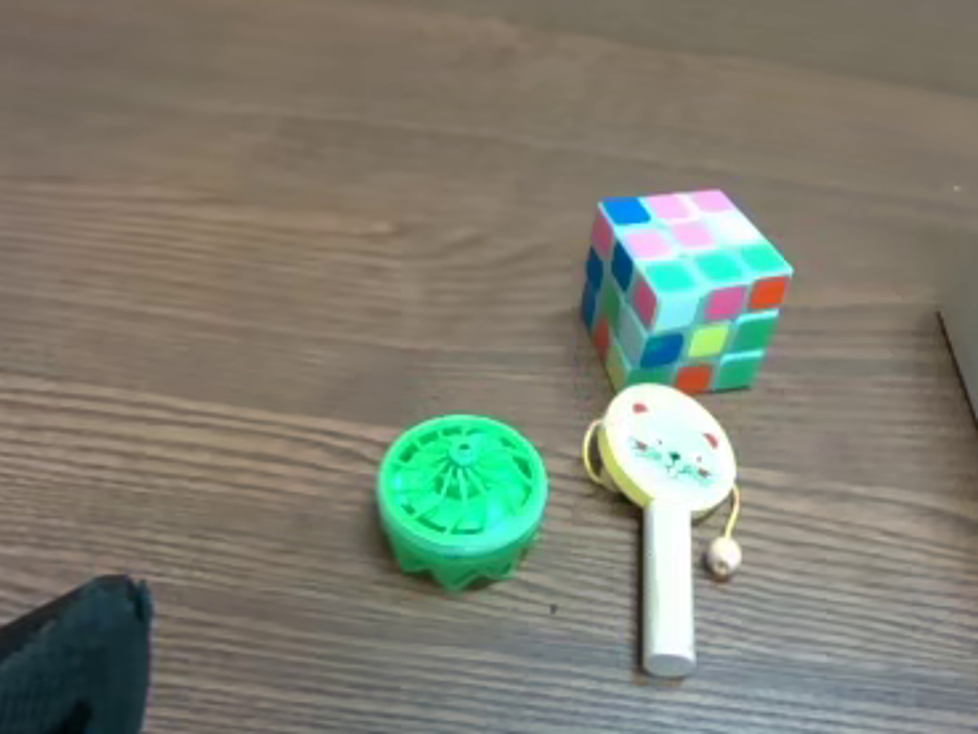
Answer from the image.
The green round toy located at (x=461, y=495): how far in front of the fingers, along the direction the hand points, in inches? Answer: 5.5 inches.
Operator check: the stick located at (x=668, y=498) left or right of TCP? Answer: Right.
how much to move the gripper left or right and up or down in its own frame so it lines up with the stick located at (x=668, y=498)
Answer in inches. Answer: Right: 1.2 inches; down: 4.0 inches.
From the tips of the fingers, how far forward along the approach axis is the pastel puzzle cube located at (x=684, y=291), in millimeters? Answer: 199 millimeters.
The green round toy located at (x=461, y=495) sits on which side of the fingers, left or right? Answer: Left.
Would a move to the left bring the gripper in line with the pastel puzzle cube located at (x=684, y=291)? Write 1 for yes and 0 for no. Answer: 0
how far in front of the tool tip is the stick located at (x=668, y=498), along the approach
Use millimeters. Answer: 153 millimeters.
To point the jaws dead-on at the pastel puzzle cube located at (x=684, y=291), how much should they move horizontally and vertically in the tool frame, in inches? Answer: Right: 1.5 inches; down: 2.0 inches.
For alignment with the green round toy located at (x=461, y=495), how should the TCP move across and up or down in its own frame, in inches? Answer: Left: 1.3 inches; down: 3.6 inches.
